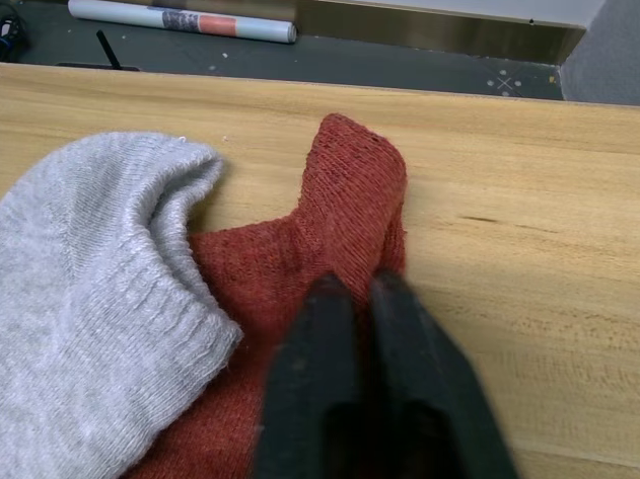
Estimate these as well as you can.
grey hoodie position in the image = Grey hoodie not visible
